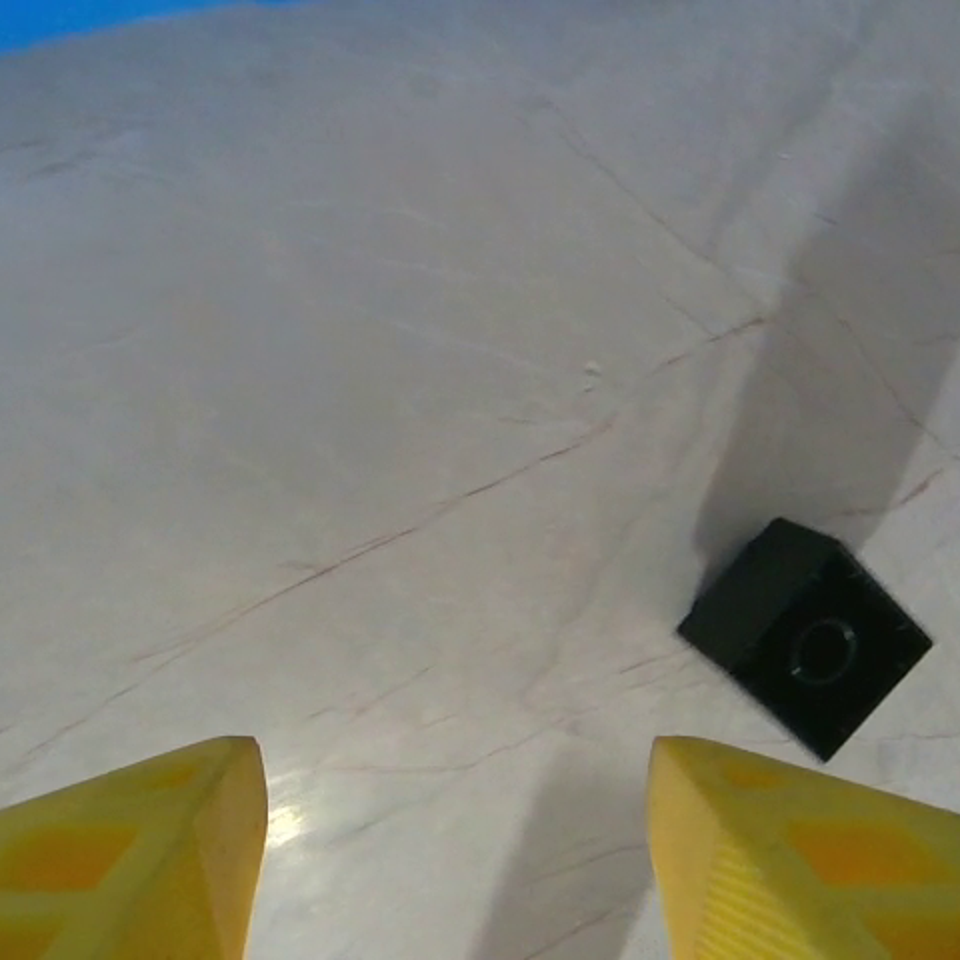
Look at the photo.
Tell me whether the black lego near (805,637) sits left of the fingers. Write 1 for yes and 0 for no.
0

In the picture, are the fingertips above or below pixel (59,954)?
above

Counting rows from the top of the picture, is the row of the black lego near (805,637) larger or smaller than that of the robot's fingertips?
smaller

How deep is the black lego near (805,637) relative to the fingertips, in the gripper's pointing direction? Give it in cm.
4.7cm

